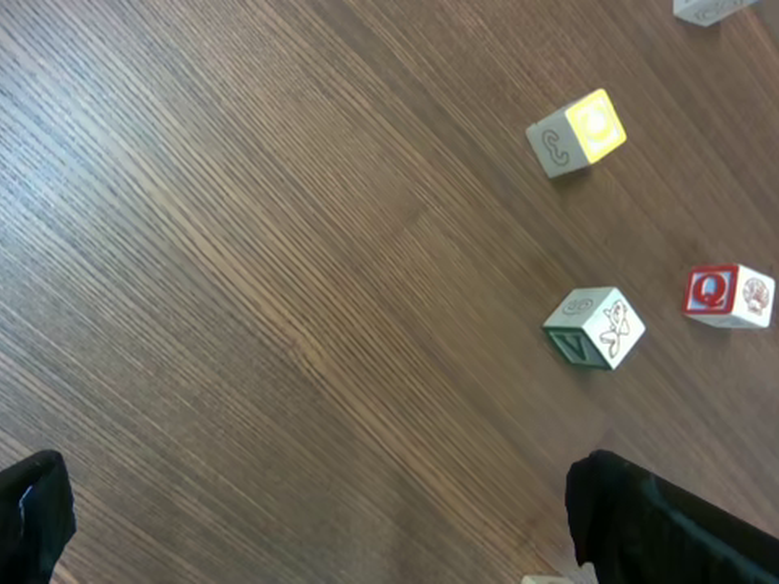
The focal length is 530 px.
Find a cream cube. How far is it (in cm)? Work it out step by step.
Position in the image: (593, 326)
Endpoints: (565, 298), (624, 357)
Size in the image = sqrt((624 - 565)^2 + (357 - 298)^2) = 83 px
Actual size ≈ 4.0 cm
Depth = focal length * actual size / size in the image = 530 * 4.0 / 83 = 25.5 cm
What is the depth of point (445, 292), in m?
0.266
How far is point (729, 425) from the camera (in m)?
0.325
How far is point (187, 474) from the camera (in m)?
0.222
